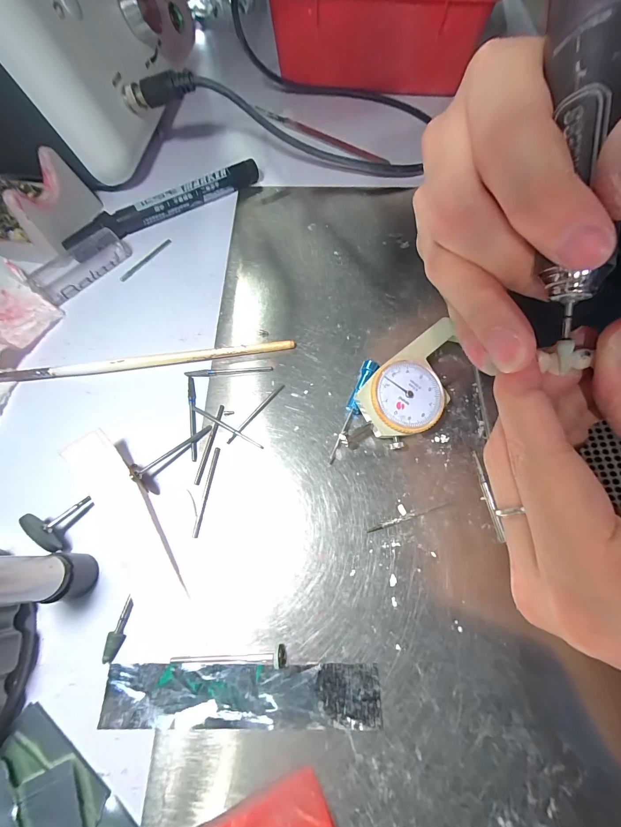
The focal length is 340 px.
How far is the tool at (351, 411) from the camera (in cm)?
17.7
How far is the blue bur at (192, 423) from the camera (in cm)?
18.1
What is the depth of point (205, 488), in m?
0.164
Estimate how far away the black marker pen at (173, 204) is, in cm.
23.8
